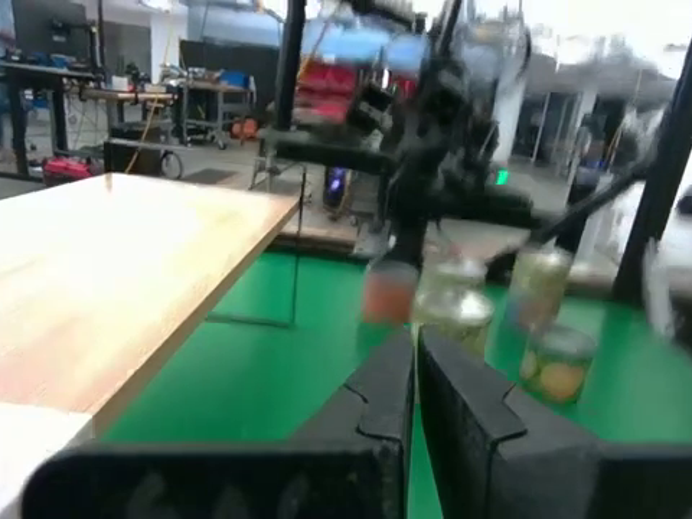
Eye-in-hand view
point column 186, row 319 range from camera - 215 millimeters
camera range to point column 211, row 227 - 358 millimeters
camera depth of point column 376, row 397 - 69 millimeters
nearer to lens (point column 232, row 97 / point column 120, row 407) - Point column 120, row 407
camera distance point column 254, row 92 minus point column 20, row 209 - 4572 millimeters
